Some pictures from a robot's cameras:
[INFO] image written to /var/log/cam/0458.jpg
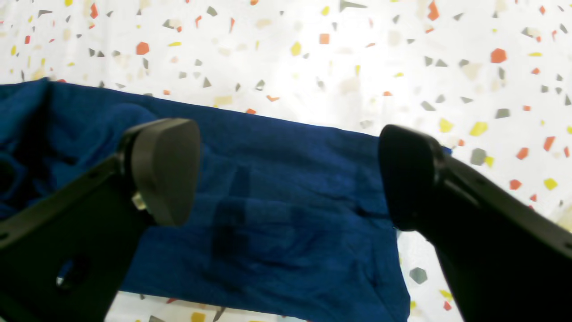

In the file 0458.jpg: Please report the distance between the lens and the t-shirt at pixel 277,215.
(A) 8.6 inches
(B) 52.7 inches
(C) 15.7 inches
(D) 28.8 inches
(A) 8.6 inches
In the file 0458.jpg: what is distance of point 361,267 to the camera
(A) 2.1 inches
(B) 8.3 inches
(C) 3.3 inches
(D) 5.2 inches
(B) 8.3 inches
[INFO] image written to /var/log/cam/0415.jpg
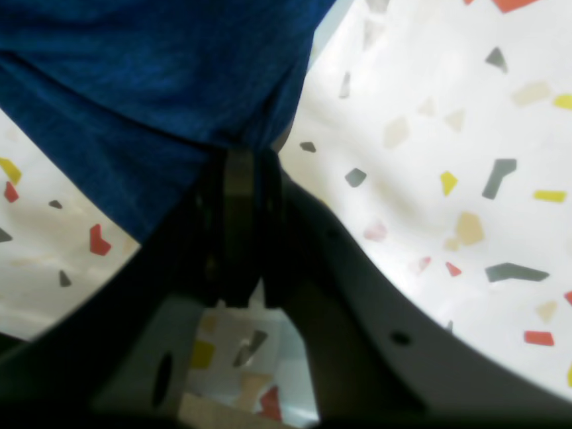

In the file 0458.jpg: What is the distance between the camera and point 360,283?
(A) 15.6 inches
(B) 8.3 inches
(B) 8.3 inches
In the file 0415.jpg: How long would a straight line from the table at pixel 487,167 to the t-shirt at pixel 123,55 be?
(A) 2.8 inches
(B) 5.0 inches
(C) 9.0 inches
(B) 5.0 inches
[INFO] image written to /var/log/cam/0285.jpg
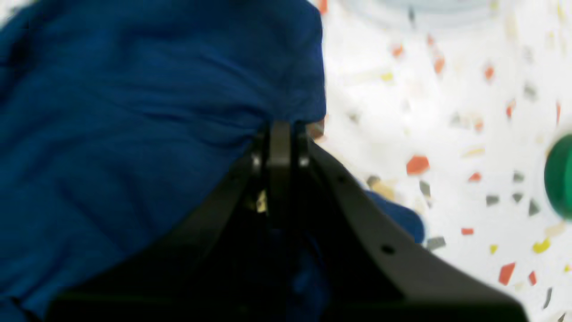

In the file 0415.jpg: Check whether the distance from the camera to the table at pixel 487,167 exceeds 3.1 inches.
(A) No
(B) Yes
(B) Yes
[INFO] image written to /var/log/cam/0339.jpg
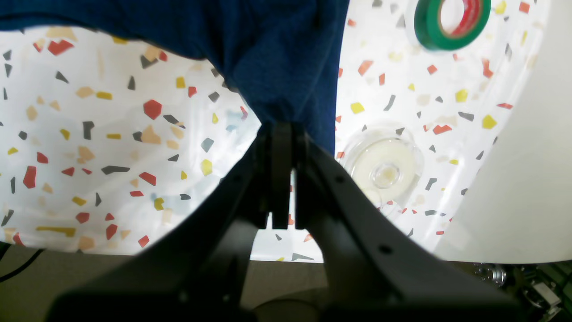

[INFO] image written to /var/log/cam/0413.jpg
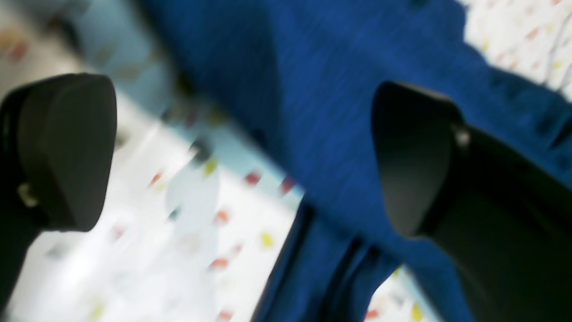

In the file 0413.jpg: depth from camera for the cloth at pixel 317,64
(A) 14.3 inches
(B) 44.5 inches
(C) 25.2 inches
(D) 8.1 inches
(D) 8.1 inches
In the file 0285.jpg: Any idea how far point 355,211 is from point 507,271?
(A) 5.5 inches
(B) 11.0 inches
(A) 5.5 inches
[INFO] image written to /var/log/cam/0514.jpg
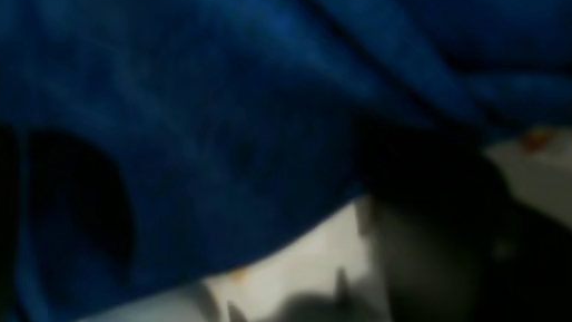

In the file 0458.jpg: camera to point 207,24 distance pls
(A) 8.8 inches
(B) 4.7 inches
(A) 8.8 inches
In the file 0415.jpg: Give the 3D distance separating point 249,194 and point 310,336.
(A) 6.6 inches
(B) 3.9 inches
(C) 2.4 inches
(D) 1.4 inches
(D) 1.4 inches
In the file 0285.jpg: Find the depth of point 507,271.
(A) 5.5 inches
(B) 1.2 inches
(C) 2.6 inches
(A) 5.5 inches
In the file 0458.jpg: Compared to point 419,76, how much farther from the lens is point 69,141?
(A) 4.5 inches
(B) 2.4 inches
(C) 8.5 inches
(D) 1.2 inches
(D) 1.2 inches
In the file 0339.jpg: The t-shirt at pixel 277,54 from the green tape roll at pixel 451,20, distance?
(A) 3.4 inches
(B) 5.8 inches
(B) 5.8 inches
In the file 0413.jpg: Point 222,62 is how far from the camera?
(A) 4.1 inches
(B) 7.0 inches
(B) 7.0 inches
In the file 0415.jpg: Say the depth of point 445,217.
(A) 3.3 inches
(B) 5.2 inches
(B) 5.2 inches
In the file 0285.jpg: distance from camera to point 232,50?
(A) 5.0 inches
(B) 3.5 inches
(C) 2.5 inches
(A) 5.0 inches
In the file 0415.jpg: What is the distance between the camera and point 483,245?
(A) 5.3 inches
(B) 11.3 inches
(A) 5.3 inches
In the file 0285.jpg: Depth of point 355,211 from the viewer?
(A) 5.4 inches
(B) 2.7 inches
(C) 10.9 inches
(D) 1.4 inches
(B) 2.7 inches
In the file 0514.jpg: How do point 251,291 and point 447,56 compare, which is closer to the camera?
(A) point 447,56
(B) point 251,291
(A) point 447,56
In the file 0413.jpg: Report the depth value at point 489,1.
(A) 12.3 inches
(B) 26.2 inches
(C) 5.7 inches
(A) 12.3 inches
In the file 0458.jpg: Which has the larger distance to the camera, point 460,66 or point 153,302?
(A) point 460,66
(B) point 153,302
(B) point 153,302
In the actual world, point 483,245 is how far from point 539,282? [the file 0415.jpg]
0.9 inches.
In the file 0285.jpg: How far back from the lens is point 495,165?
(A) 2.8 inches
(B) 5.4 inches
(B) 5.4 inches
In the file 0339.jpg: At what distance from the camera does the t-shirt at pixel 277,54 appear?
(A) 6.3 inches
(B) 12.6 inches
(A) 6.3 inches
